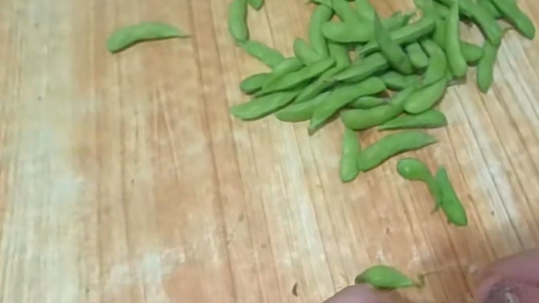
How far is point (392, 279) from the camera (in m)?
0.266
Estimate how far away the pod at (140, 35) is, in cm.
34.7
